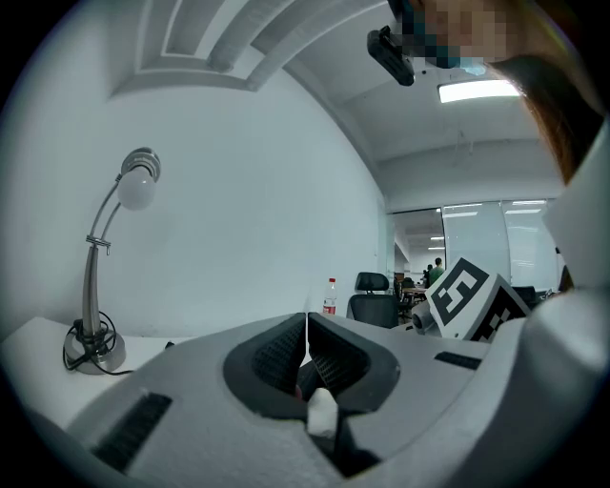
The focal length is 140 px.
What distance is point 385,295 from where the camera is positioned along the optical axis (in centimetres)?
120.6

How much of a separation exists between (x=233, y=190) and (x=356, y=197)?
114.4cm

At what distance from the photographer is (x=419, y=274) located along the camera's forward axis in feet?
15.568

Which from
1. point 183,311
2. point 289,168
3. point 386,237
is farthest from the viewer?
point 386,237

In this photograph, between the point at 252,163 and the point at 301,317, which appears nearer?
the point at 301,317

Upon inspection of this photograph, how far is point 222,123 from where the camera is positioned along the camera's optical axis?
1.382 feet

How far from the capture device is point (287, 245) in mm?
654

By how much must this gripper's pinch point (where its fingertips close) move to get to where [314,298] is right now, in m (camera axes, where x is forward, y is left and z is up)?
(0.668, -0.038, -0.257)

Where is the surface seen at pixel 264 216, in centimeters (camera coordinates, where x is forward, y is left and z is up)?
(57.0, 16.9, 11.0)

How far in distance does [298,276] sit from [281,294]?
0.127 metres

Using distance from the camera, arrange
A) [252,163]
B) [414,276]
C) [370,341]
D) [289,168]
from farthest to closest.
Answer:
[414,276] → [289,168] → [252,163] → [370,341]

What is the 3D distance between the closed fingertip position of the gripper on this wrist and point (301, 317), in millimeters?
17

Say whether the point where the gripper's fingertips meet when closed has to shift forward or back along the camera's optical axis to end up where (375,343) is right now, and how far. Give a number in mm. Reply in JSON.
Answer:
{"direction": "back", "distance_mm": 53}

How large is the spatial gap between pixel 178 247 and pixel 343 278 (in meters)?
0.986

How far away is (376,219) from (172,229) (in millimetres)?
1997

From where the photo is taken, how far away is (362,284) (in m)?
1.231

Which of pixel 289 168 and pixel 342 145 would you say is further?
pixel 342 145

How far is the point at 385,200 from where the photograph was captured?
2.236 meters

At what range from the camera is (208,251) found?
0.409m

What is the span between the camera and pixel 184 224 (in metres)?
0.357

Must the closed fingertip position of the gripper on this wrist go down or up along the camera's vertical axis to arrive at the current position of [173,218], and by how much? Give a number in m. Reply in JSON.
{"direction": "up", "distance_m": 0.127}

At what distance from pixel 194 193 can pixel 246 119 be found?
418 millimetres

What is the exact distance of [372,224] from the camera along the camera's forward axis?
5.271ft

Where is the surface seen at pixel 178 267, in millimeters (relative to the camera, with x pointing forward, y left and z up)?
(340, 374, -70)

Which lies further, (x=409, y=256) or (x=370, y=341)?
(x=409, y=256)

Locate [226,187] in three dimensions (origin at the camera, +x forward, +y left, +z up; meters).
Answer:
(0.455, 0.283, 0.201)

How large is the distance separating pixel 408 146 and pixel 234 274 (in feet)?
10.665
